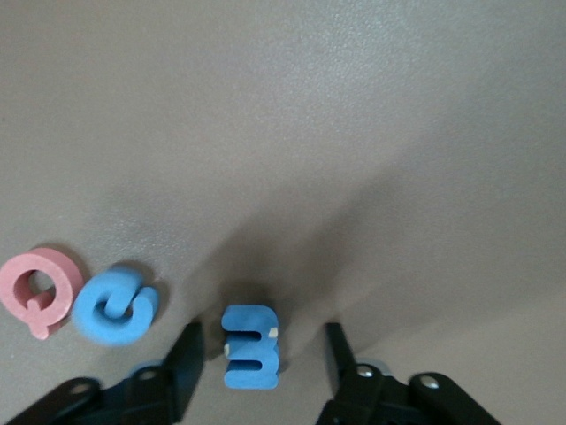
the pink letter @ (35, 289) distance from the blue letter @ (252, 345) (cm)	10
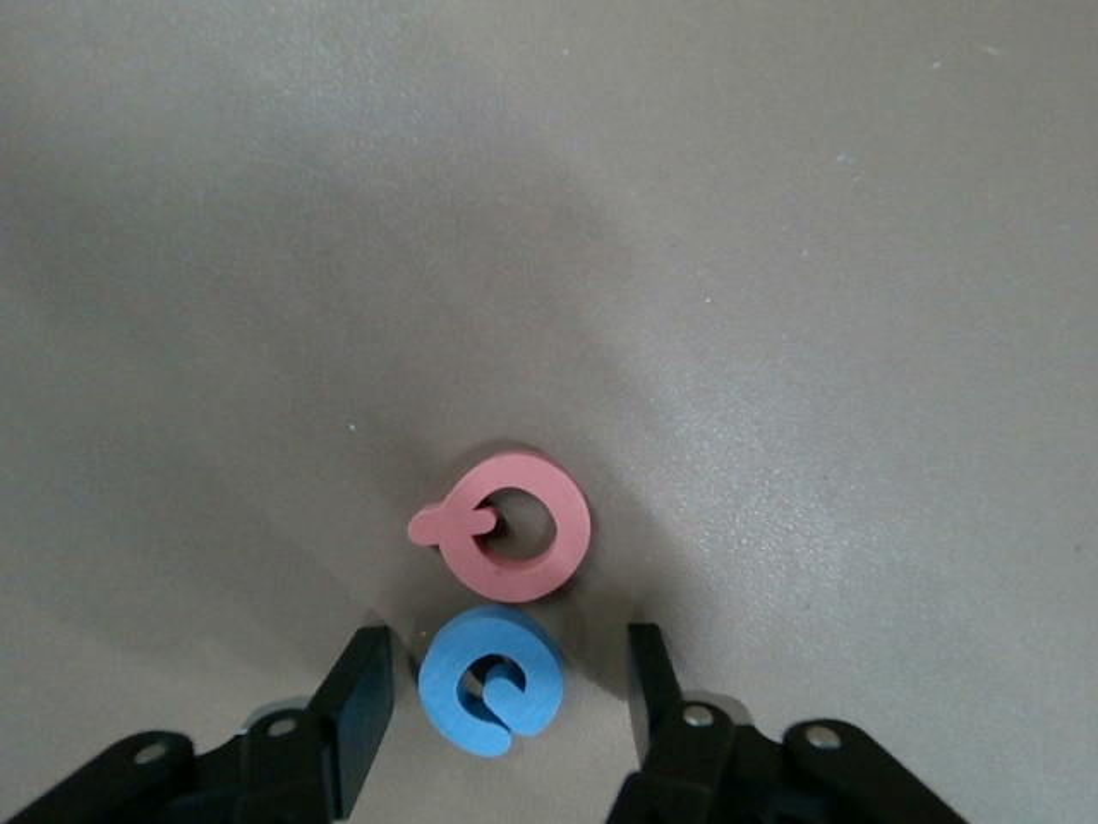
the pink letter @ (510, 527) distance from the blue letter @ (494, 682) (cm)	3
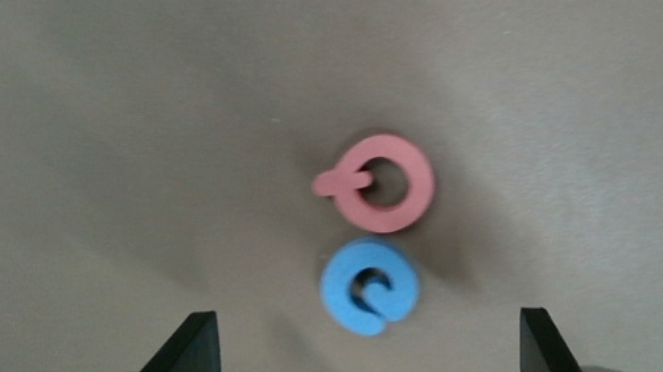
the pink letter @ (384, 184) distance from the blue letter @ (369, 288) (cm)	4
